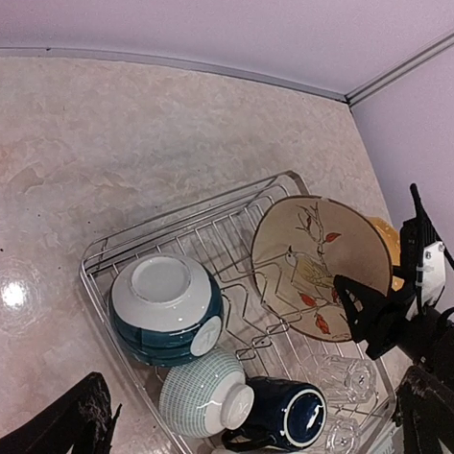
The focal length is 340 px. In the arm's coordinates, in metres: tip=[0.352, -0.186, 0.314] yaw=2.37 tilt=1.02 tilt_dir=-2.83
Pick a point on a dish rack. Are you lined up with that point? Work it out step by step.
Dish rack: pixel (211, 230)
Where the gripper would land if lowered vertically: (84, 361)
Offset right in the image ≈ 0.158 m
Offset up in the image ≈ 0.186 m
Image right, in the arm's axes = (cos(yaw), sin(yaw)) = (cos(2.37), sin(2.37)) = (-0.717, 0.697)
Image up, in the arm's axes = (-sin(yaw), cos(yaw)) = (-0.697, -0.717)
Move = offset right · image right + offset up · image up = 0.158 · (-0.717, 0.697) + 0.186 · (-0.697, -0.717) = (-0.243, -0.023) m
Target = tip + move = (0.352, -0.186) + (-0.243, -0.023) = (0.109, -0.209) m
Length of the move = √((-0.243)² + (-0.023)²) = 0.244 m
Lined up (within 0.02 m)? 0.244 ≥ 0.02, so no
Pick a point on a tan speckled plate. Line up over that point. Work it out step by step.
Tan speckled plate: pixel (311, 238)
Where the gripper would land if lowered vertically: (84, 361)
Offset right in the image ≈ 0.233 m
Offset up in the image ≈ 0.152 m
Image right, in the arm's axes = (cos(yaw), sin(yaw)) = (cos(2.37), sin(2.37)) = (-0.717, 0.697)
Image up, in the arm's axes = (-sin(yaw), cos(yaw)) = (-0.697, -0.717)
Move = offset right · image right + offset up · image up = 0.233 · (-0.717, 0.697) + 0.152 · (-0.697, -0.717) = (-0.273, 0.053) m
Target = tip + move = (0.352, -0.186) + (-0.273, 0.053) = (0.079, -0.133) m
Length of the move = √((-0.273)² + 0.053²) = 0.278 m
Lined up already (within 0.02 m)? 0.278 ≥ 0.02, so no
